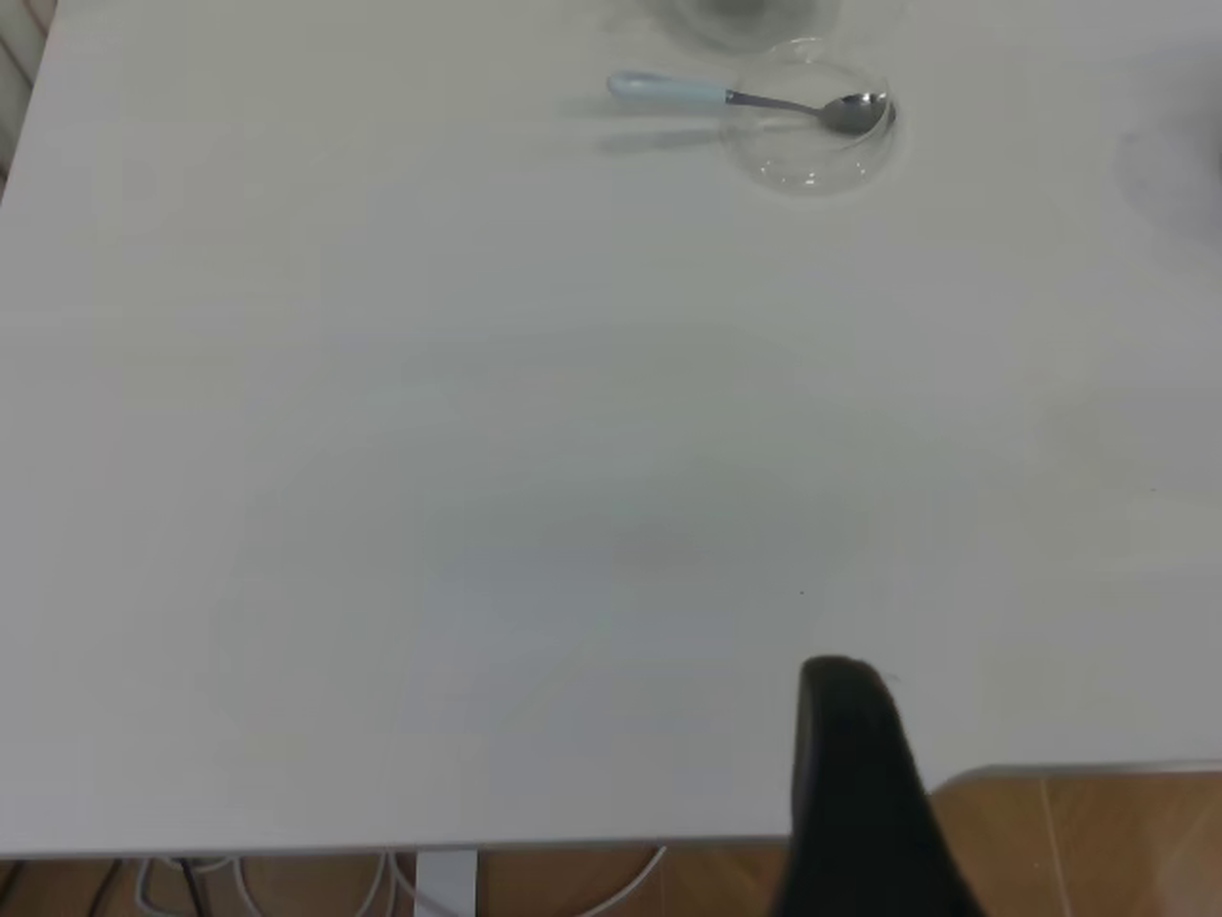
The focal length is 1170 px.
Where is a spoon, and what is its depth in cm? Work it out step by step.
Position in the image: (854, 113)
Endpoints: (610, 91), (882, 115)
Size in pixels = √((882 − 610)² + (115 − 91)²) = 273 px
True size ≈ 13.6 cm
Distance from the camera = focal length × true size ÷ size in pixels = 1170 × 13.6 ÷ 273 = 58.3 cm
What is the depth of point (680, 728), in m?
0.449
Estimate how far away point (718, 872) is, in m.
1.292
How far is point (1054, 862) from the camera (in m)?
1.246
